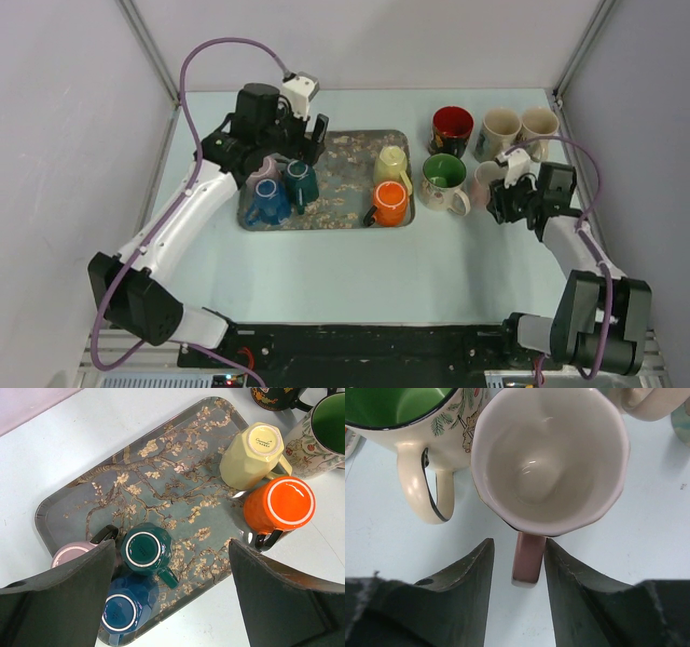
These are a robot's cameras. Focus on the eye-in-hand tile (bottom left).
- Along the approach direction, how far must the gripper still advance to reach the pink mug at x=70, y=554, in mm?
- Counting only the direction the gripper points, the pink mug at x=70, y=554 is ahead of the jaw tips by 76 mm.
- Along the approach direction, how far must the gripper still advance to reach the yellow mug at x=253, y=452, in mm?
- Counting only the direction the gripper points, the yellow mug at x=253, y=452 is ahead of the jaw tips by 182 mm.
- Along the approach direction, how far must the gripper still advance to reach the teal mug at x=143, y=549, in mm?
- Counting only the direction the gripper points, the teal mug at x=143, y=549 is ahead of the jaw tips by 68 mm.
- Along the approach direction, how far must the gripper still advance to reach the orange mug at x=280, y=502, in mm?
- Counting only the direction the gripper points, the orange mug at x=280, y=502 is ahead of the jaw tips by 138 mm.
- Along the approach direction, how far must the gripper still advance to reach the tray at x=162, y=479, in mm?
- Counting only the direction the gripper points, the tray at x=162, y=479 is ahead of the jaw tips by 238 mm.
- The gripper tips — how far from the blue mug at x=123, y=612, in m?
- The distance from the fingertips to the blue mug at x=123, y=612 is 0.174 m.
